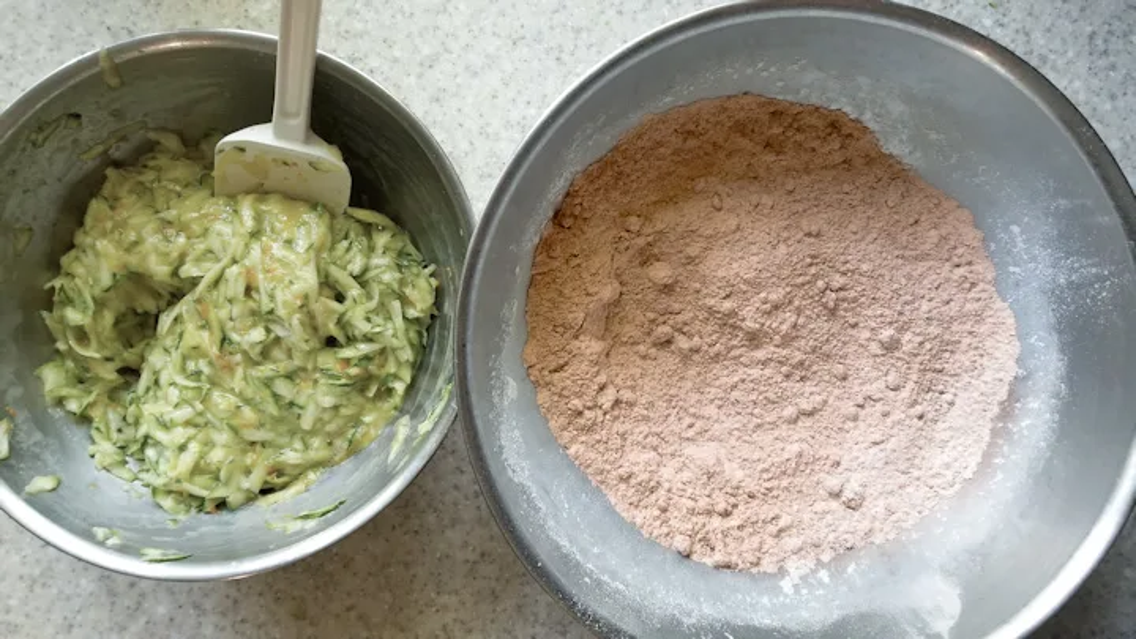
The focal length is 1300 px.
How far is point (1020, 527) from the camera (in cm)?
49.9
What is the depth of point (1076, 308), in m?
0.499
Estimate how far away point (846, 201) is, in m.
0.511
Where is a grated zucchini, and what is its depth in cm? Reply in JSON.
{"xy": [231, 333], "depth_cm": 50.2}
